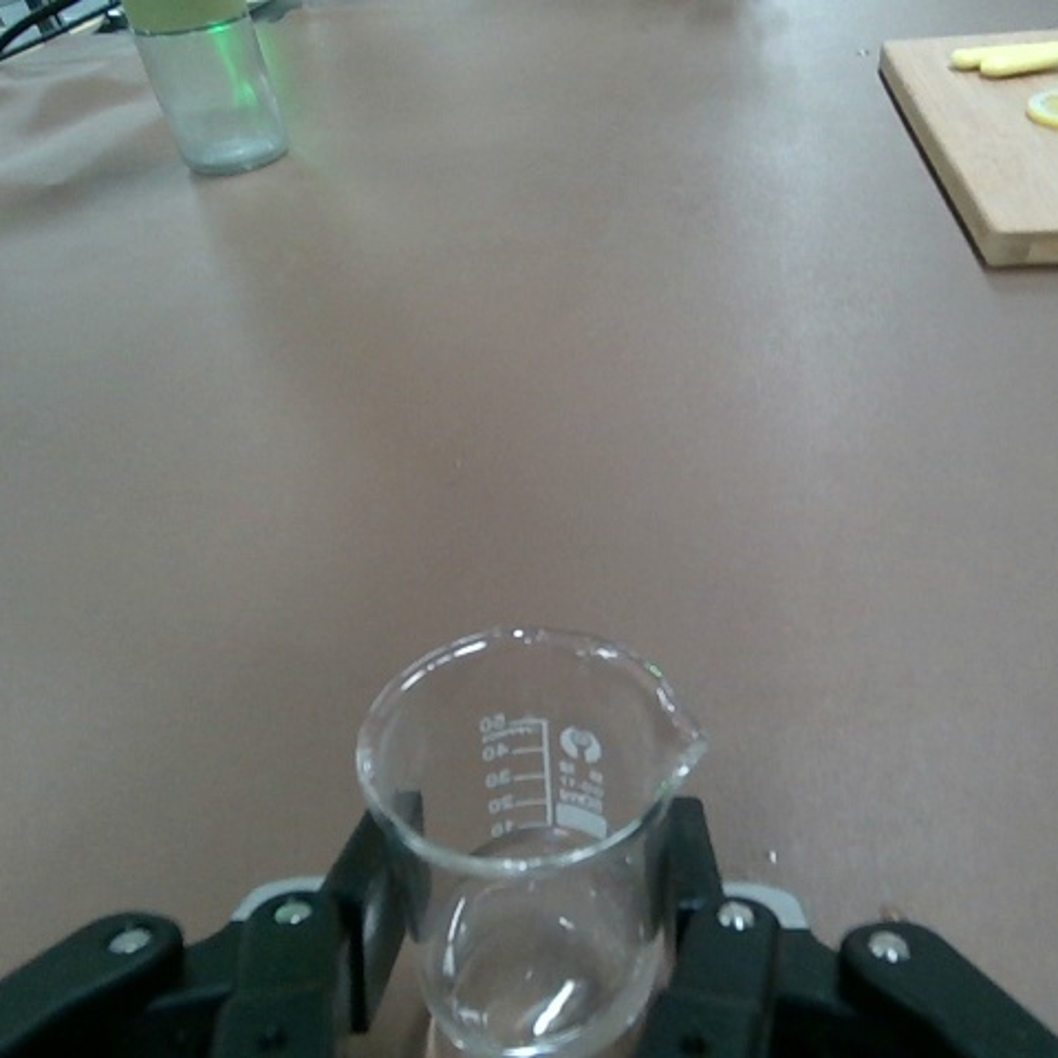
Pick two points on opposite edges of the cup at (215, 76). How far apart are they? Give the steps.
True size ≈ 6.8 cm
Opposite edges: (157, 94), (262, 62)
Size in pixels = √((262 − 157)² + (94 − 62)²) = 110 px
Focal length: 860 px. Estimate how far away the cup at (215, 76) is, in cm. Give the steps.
Distance from the camera = focal length × true size ÷ size in pixels = 860 × 6.8 ÷ 110 = 53.2 cm
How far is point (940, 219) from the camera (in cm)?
41.5
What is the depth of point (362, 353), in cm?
36.5
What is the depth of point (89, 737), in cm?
22.5
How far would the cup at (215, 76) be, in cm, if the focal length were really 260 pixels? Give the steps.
Distance from the camera = focal length × true size ÷ size in pixels = 260 × 6.8 ÷ 110 = 16.1 cm
